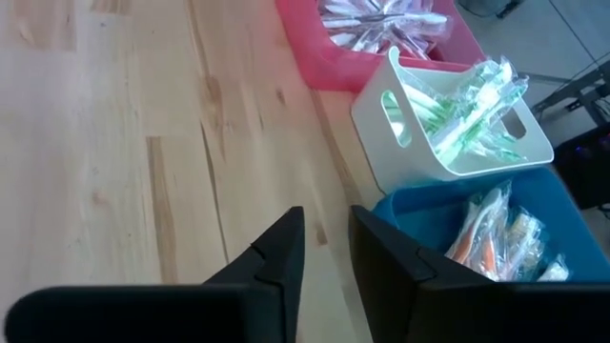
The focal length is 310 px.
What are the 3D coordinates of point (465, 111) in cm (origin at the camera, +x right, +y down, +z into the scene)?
(17.2, -6.2, 32.9)

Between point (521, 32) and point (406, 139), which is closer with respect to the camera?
point (406, 139)

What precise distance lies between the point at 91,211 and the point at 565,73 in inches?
152.78

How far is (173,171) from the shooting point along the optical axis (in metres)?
0.238

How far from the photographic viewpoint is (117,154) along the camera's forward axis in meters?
0.226

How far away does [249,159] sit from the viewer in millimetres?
270

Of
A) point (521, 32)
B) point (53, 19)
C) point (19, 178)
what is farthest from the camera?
point (521, 32)

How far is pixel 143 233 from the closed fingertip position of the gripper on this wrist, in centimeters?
15.9

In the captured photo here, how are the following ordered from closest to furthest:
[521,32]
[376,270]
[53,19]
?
[376,270], [53,19], [521,32]

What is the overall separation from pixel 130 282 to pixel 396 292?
188 millimetres

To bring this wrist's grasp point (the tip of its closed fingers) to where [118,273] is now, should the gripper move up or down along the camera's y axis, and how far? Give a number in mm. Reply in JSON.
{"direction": "down", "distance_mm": 47}

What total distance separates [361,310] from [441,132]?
17.2cm

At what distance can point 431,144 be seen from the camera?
253 millimetres

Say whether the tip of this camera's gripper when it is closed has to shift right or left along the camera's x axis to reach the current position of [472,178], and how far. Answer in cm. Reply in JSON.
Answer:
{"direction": "right", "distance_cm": 14.1}

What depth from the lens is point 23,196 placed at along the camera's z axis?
19.1cm

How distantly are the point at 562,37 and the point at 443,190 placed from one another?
4234 mm

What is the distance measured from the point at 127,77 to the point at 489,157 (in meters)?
0.361

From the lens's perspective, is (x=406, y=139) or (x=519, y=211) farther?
(x=519, y=211)

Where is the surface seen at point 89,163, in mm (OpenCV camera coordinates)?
(-149, -5, 215)

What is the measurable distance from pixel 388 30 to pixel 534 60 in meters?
3.225

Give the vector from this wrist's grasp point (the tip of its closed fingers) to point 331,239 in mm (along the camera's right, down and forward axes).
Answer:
(14, 41, 160)

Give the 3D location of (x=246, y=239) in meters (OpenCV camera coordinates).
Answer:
(-0.044, 0.053, 0.239)

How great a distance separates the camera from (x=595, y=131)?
2048 millimetres

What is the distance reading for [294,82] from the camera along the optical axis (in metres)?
0.334

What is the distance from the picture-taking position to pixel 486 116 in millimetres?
328

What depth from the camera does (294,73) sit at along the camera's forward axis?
0.340m

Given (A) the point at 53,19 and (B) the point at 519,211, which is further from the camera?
(B) the point at 519,211
